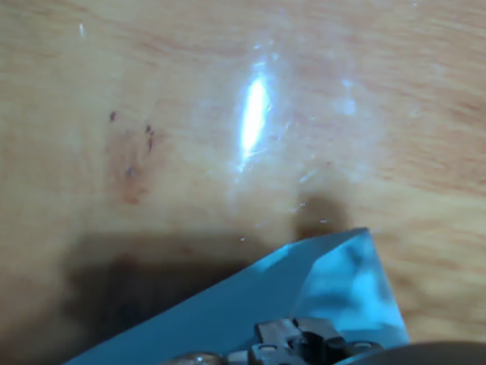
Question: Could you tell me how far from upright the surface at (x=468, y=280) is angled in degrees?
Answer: 90

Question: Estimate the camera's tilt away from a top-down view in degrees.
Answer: 5

